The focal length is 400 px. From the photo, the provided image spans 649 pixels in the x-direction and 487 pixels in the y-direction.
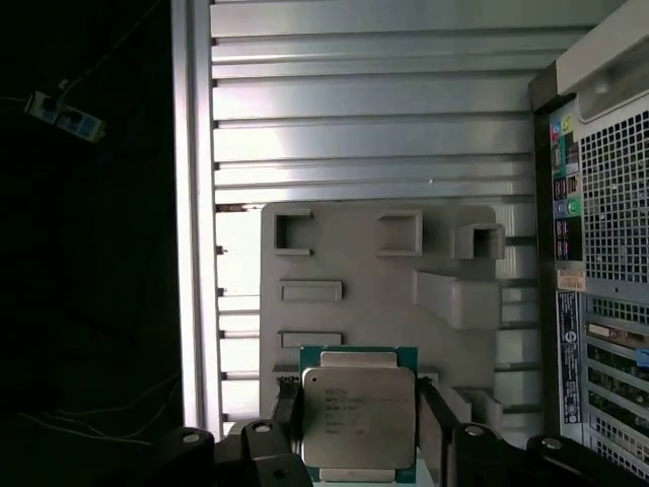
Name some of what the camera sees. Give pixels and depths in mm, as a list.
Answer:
- cpu (359,416): 149 mm

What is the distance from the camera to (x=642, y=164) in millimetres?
260

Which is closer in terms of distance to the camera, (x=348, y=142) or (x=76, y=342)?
(x=348, y=142)

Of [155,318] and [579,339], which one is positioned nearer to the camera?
[579,339]

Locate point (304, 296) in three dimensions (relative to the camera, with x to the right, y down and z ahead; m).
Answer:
(-0.016, 0.041, 0.361)

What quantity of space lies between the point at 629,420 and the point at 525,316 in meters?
0.108

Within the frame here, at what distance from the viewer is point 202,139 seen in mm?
381

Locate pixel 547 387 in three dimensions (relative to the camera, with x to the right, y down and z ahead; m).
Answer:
(0.203, 0.123, 0.360)

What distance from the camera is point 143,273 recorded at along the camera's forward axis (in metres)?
1.198

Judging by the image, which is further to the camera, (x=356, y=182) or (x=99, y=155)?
(x=99, y=155)

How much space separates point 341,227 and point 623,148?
0.220 meters

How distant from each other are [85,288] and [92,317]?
0.088 m

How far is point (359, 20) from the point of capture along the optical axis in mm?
378

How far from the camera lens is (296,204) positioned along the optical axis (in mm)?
377

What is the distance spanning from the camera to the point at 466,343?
372 mm

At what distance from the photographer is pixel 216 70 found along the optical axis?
1.250 feet

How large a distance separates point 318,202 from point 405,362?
244mm

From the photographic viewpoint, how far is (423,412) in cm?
14.2
